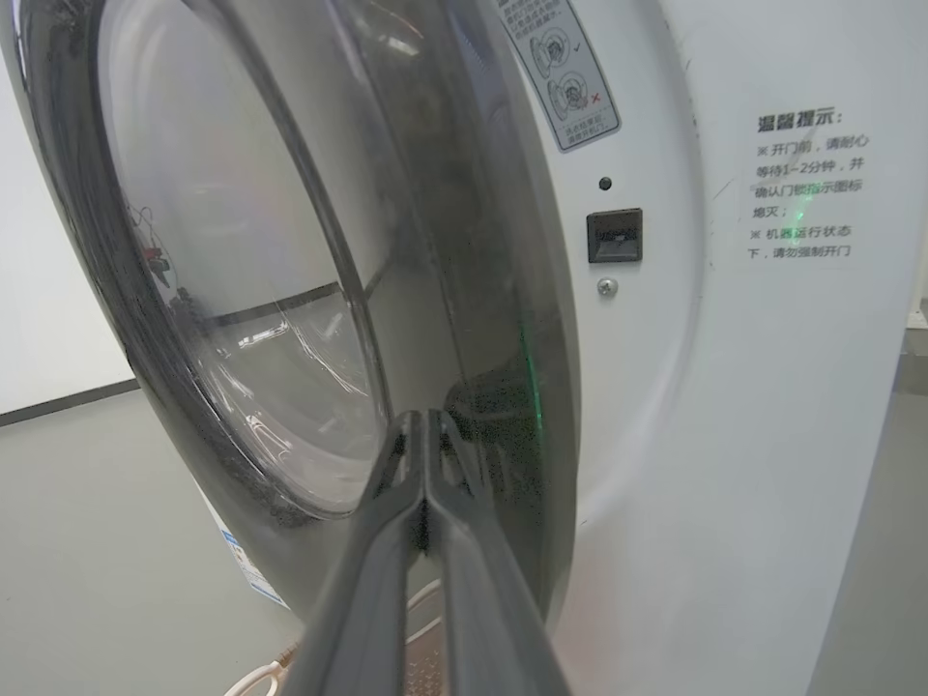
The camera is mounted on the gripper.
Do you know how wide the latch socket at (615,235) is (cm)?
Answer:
2.2 cm
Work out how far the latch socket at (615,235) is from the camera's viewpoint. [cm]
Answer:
20.7 cm
